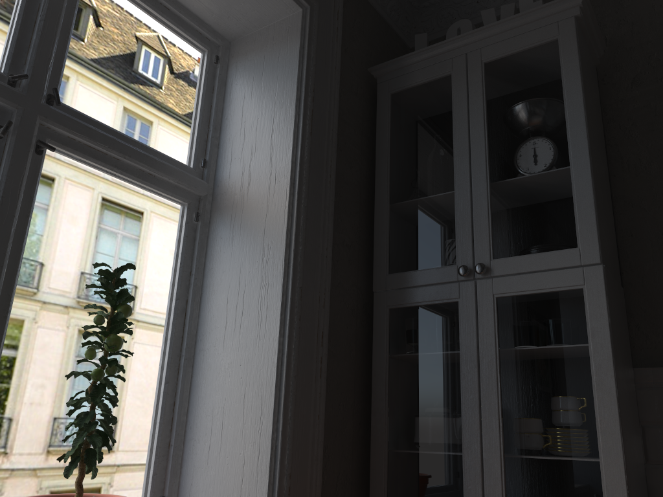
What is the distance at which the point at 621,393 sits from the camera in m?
1.64

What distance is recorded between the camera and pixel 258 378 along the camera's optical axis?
1739 millimetres

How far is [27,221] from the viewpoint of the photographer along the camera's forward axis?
5.08 feet

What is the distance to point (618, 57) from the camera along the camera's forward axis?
2.29m

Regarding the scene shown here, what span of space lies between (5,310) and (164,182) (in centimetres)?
67

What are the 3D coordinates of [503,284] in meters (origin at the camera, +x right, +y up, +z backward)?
(0.48, -0.12, -1.86)

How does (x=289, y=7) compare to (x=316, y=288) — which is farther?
(x=289, y=7)

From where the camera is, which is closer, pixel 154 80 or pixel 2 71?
pixel 2 71

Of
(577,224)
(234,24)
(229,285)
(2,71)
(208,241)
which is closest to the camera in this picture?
(2,71)

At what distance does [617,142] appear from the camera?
7.20ft

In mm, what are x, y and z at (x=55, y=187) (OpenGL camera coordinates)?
(-2824, 574, -5382)

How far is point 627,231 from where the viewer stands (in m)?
2.08

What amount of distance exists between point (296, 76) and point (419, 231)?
708 mm

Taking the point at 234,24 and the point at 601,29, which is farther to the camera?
the point at 601,29

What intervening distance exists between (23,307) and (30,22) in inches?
159

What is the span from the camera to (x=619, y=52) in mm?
2291

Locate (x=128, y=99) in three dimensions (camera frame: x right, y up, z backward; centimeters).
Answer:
(-247, 161, -623)

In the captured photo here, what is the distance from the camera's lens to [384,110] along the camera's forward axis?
235 cm

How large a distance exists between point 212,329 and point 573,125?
4.48 feet

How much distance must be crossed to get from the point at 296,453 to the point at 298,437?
0.05 meters

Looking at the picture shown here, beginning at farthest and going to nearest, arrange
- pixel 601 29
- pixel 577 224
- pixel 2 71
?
pixel 601 29 → pixel 577 224 → pixel 2 71

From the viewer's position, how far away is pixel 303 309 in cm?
182

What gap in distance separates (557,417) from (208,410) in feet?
3.49
